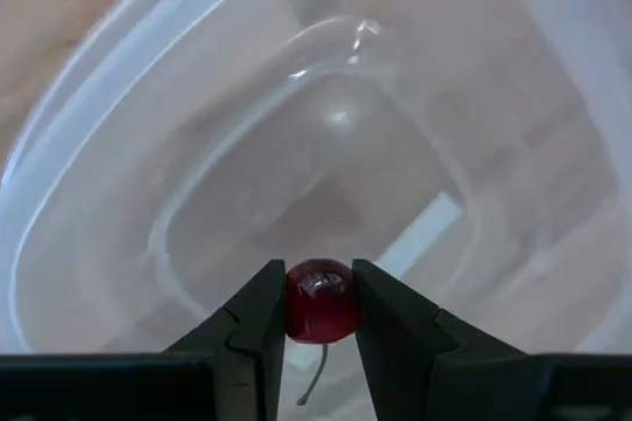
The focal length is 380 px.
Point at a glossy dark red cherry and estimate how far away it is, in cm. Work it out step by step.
Pixel: (321, 303)
Edges: (323, 259), (323, 344)
Size in pixels = 344 - 259 = 85 px
Physical size ≈ 2.1 cm
Distance from the camera = focal length · physical size / size in pixels = 380 · 2.1 / 85 = 9.4 cm
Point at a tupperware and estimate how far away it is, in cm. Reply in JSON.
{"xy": [55, 211], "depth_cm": 12.0}
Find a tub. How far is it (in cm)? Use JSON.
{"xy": [263, 176], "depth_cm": 12.9}
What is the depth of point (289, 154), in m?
0.128
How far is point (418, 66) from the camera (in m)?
0.128
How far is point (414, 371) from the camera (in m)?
0.066
